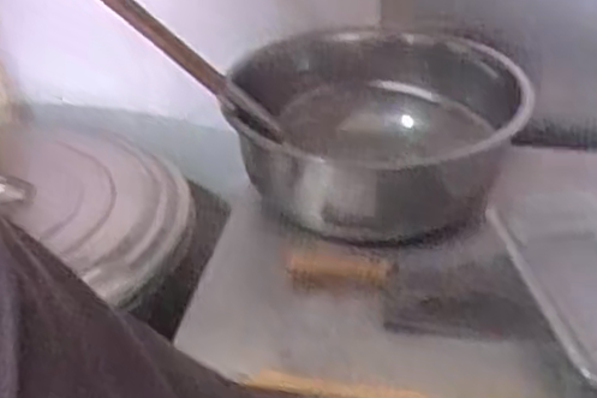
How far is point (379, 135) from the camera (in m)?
1.01
